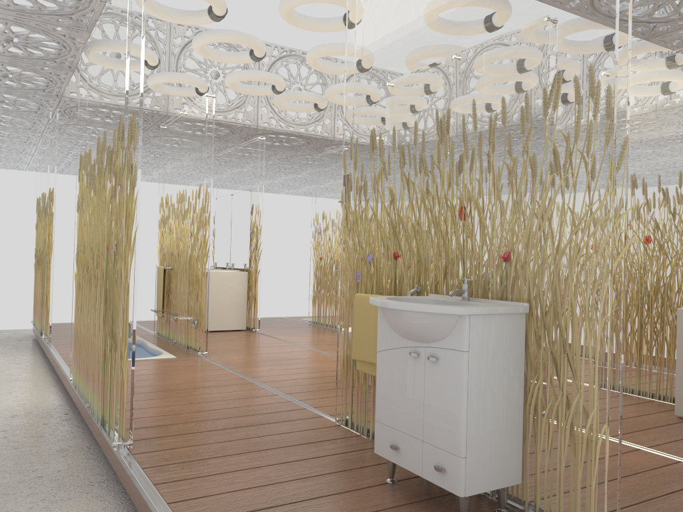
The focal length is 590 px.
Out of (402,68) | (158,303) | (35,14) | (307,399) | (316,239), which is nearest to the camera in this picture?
(402,68)

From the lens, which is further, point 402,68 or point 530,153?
point 402,68

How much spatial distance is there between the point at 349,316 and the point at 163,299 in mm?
3983

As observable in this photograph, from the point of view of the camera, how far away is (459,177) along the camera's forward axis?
8.76 feet

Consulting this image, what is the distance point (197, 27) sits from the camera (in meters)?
7.76

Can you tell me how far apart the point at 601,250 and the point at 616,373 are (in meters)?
0.43

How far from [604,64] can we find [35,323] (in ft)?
24.4

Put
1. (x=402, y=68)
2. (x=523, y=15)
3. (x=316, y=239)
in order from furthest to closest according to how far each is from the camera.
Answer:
(x=316, y=239), (x=402, y=68), (x=523, y=15)

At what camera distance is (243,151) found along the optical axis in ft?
27.3

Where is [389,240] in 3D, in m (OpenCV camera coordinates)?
(0.25, -0.08, 3.13)

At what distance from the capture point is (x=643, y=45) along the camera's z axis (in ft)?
17.9

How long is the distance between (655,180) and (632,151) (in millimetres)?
311

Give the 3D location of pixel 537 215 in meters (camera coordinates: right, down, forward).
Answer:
(0.76, -0.16, 2.29)

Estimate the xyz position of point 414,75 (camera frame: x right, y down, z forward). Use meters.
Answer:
(0.37, -0.91, 2.98)

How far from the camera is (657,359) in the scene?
4.42 meters

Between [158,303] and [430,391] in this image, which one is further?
[158,303]

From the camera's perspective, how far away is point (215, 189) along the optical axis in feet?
30.5

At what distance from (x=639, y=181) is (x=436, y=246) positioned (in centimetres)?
263

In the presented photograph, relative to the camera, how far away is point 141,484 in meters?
2.53

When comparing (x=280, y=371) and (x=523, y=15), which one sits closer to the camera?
(x=523, y=15)

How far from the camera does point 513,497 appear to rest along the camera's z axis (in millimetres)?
2350

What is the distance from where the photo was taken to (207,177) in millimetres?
5954

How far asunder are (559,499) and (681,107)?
3378mm
